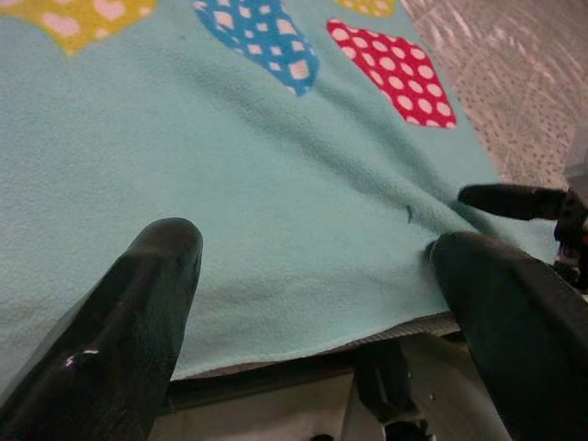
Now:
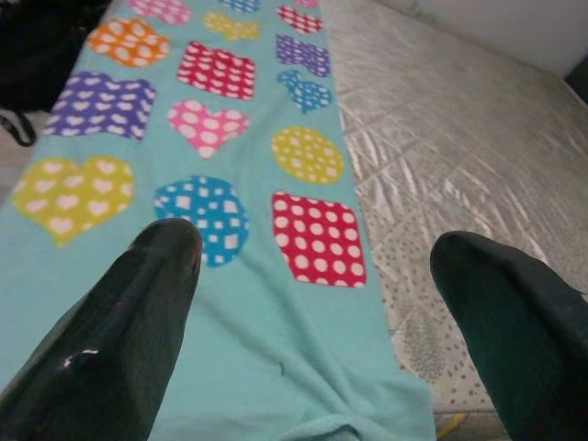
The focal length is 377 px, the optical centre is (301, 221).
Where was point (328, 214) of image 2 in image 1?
[394, 49]
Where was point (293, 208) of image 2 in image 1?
[354, 39]
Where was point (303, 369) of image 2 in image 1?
[436, 210]
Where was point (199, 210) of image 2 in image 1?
[247, 33]
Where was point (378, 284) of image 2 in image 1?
[470, 126]
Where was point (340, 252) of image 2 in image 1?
[420, 90]
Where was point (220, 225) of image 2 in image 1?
[278, 51]
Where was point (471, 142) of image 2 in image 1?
out of view
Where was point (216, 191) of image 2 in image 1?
[261, 10]
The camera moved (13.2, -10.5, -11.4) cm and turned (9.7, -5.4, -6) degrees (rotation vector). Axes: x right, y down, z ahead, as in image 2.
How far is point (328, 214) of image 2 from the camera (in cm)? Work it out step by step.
Same point in image 1: (394, 49)
Lens distortion: small
Corrected for the turn = (394, 49) rotated by (-9.7, 5.4, 6) degrees = (440, 129)
Disparity in x = 440 - 328 = 112 px
Pixels from centre = 440 - 301 = 139 px
Depth = (focal length * move right - pixels from centre * move ahead) / disparity = (377 * 13.2 - 139 * (-11.4)) / 112 = (4976.4 - (-1584.6)) / 112 = 6561 / 112 = 58.6 cm
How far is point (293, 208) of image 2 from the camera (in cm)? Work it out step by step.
Same point in image 1: (354, 39)
Lens distortion: small
Corrected for the turn = (354, 39) rotated by (-9.7, 5.4, 6) degrees = (401, 118)
Disparity in x = 401 - 293 = 108 px
Pixels from centre = 401 - 301 = 100 px
Depth = (focal length * move right - pixels from centre * move ahead) / disparity = (377 * 13.2 - 100 * (-11.4)) / 108 = (4976.4 - (-1140)) / 108 = 6116.4 / 108 = 56.6 cm
